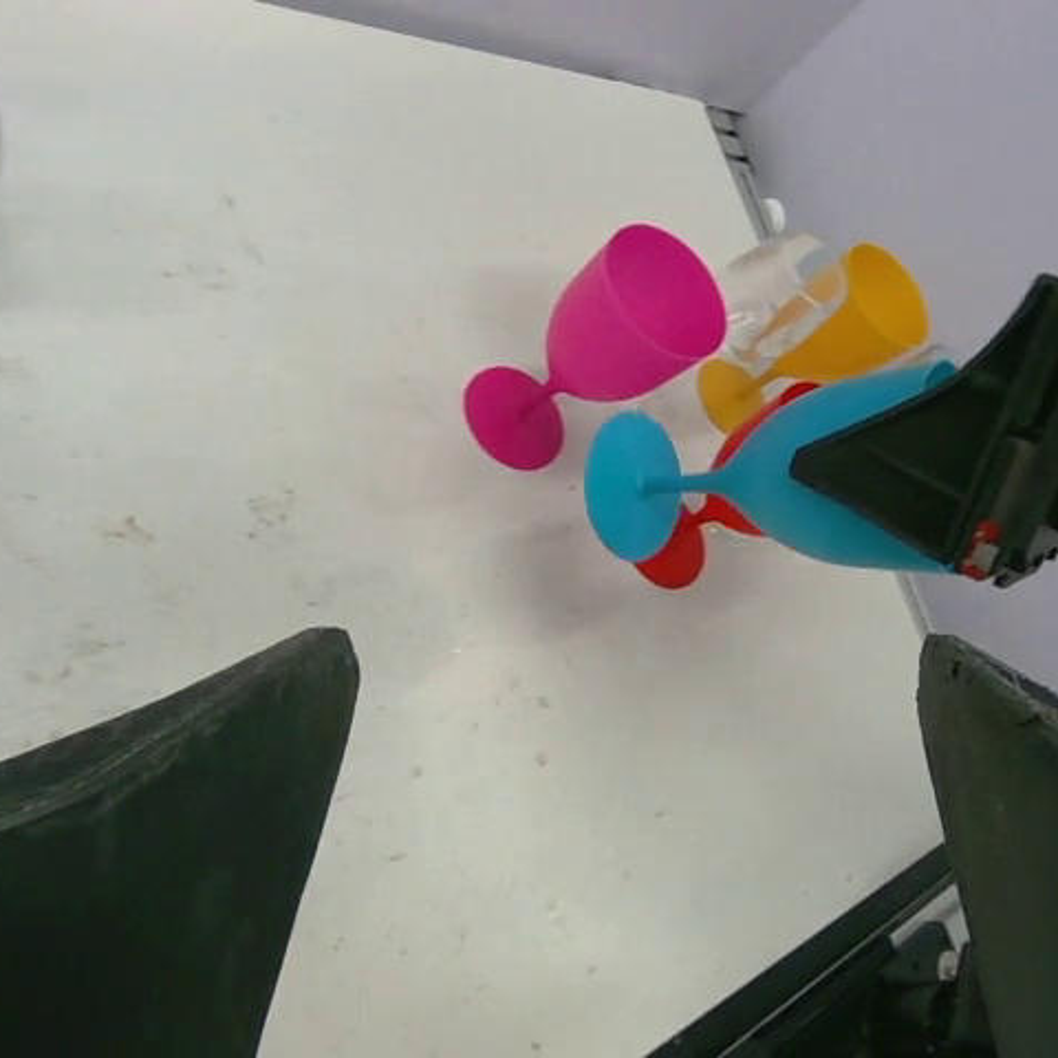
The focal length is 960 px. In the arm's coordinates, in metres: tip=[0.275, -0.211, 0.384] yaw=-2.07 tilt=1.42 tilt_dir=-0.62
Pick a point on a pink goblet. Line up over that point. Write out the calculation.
Pink goblet: at (635, 320)
Going straight down, the gripper lands at: (116, 891)
Error right in the image ≈ 0.159 m
Error up in the image ≈ 0.305 m
Image right, in the arm's axes = (cos(yaw), sin(yaw)) = (cos(-2.07), sin(-2.07)) = (-0.479, -0.878)
Image up, in the arm's axes = (-sin(yaw), cos(yaw)) = (0.878, -0.479)
Move = error right · image right + error up · image up = 0.159 · (-0.479, -0.878) + 0.305 · (0.878, -0.479) = (0.192, -0.286) m
Target = tip + move = (0.275, -0.211) + (0.192, -0.286) = (0.467, -0.497) m
Distance to move = √(0.192² + (-0.286)²) = 0.344 m
Lined up before moving (within 0.02 m)? 0.344 ≥ 0.02, so no
